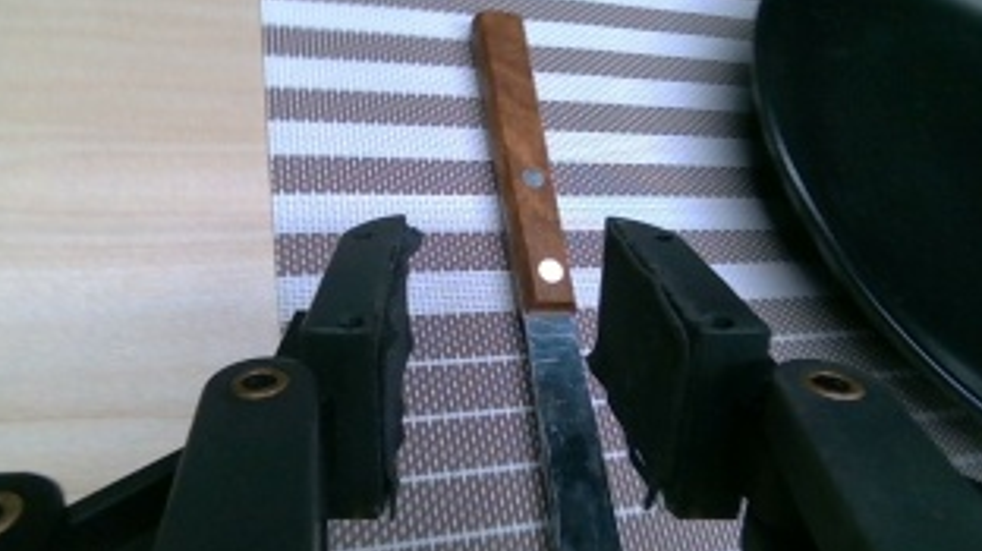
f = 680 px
breadth of the brown wooden handle @ x=539, y=262: 1.5 centimetres.
distance the black plate @ x=939, y=73 to the brown wooden handle @ x=539, y=262: 19.1 centimetres.
